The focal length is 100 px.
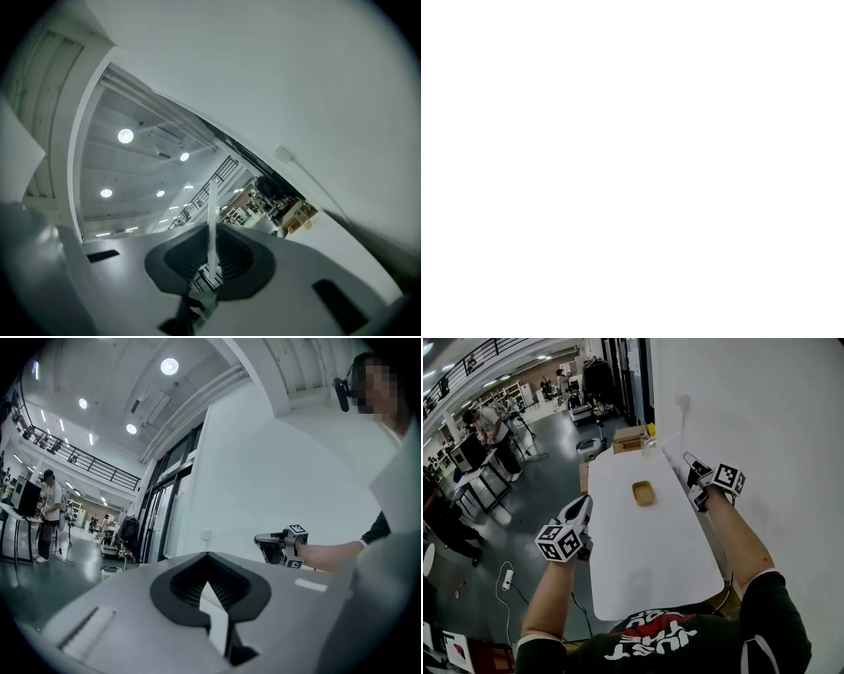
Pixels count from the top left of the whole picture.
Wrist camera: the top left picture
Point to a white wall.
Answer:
[289, 72]

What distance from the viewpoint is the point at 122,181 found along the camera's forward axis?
418.3 centimetres

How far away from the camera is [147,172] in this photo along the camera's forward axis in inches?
194.15

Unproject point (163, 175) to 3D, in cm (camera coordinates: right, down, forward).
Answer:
(-272.6, 43.3, 578.0)

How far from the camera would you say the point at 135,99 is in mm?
2377

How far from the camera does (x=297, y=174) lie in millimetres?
518

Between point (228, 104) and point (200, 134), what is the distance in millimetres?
4722

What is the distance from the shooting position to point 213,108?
0.73 meters

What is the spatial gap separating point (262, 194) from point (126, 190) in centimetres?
648.6

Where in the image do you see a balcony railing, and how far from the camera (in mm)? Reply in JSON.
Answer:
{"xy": [199, 198], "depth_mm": 6457}

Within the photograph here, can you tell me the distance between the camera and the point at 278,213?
9.240 ft

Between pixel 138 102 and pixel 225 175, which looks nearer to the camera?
pixel 138 102

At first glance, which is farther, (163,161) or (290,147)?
(163,161)

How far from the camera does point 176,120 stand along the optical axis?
146.88 inches

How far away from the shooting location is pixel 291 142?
35.0 centimetres

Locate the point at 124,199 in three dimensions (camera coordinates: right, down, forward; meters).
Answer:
(-4.949, 1.779, 4.849)

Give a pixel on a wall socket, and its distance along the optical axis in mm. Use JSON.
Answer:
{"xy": [284, 154], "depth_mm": 442}

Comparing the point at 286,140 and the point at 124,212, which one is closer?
the point at 286,140

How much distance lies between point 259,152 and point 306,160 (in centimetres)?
47.4

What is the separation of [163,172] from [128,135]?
2965 millimetres
